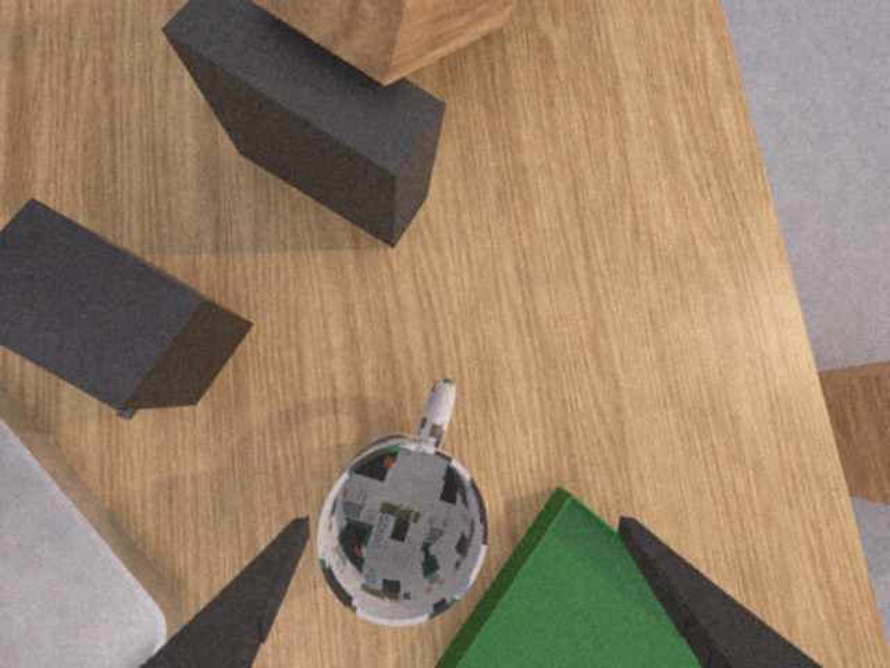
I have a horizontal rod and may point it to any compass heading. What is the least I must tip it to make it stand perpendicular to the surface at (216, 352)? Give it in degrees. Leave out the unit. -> 0
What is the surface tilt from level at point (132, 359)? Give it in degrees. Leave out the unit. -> 0
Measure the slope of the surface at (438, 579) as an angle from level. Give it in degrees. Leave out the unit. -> 89
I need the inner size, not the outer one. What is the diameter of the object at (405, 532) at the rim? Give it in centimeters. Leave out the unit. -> 6.7
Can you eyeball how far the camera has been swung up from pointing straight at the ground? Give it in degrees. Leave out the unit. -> 12
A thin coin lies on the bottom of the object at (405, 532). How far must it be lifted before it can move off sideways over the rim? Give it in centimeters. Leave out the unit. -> 5.6
